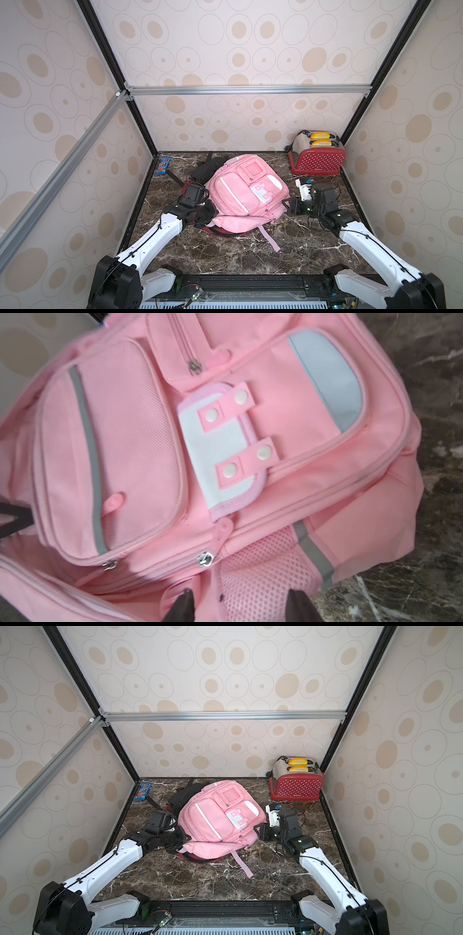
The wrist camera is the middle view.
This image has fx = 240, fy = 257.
end effector to the silver zip slider at (205,559) axial: 7.7 cm
gripper-frame up/down to the pink backpack at (233,422): up by 2.7 cm
the silver zip slider at (205,559) left or right of hand: left
